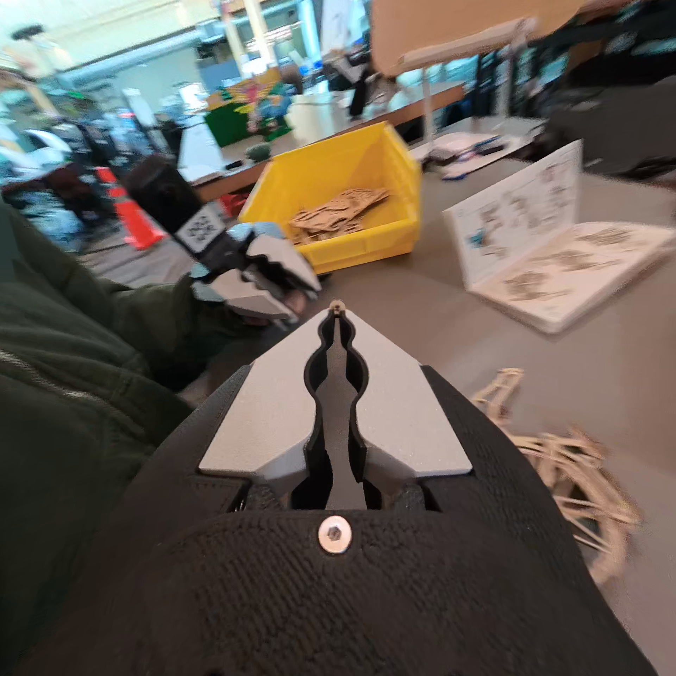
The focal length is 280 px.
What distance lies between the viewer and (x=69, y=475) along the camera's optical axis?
148 millimetres

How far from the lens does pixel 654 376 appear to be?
201 mm

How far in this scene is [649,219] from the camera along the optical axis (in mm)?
310

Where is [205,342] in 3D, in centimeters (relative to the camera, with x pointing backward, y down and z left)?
(-31.9, 0.5, 14.9)

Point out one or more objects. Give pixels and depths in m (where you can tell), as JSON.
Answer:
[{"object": "wooden wheel assembly", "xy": [548, 471], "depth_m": 0.165}, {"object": "small wooden peg", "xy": [337, 304]}]

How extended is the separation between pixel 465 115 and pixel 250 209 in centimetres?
83.9

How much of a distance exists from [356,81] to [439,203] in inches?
19.51

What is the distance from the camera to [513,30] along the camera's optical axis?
1.363 feet

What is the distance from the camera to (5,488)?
12.5 cm

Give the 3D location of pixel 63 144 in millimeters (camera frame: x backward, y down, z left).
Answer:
(-3413, -2328, 3302)

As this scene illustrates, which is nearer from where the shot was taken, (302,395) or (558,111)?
(302,395)

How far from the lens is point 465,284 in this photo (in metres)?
0.315

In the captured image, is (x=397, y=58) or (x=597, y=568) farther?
(x=397, y=58)

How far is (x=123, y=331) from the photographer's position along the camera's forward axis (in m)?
0.317

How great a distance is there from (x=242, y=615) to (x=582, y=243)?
396 mm

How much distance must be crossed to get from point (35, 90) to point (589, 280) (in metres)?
6.500

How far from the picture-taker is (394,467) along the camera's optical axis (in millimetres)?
66

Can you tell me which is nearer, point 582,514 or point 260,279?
point 582,514
